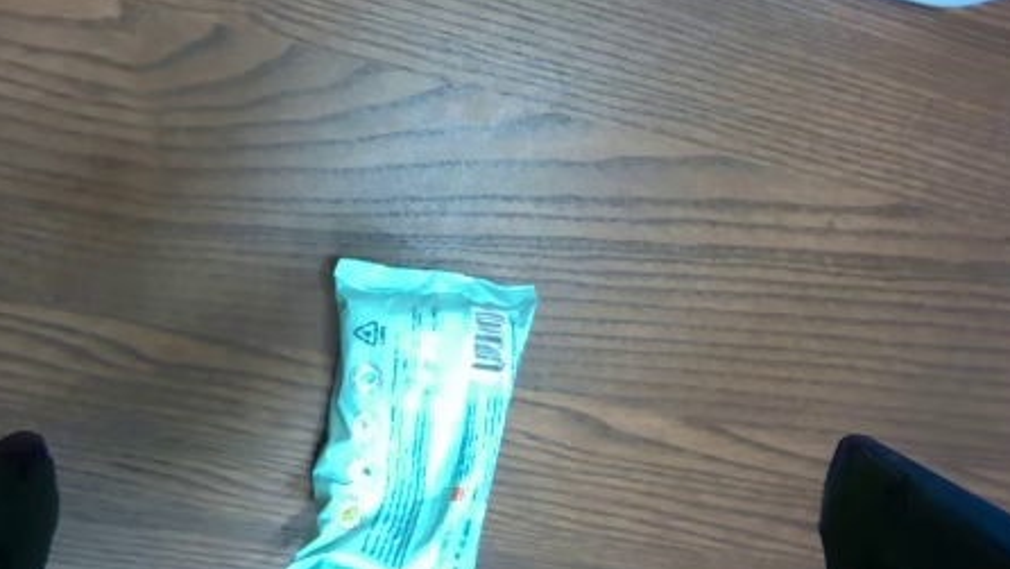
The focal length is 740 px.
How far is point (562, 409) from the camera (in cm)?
32.2
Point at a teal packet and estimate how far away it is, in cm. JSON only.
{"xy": [433, 325], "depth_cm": 28.7}
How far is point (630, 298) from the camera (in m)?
0.326
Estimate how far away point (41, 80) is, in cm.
27.8
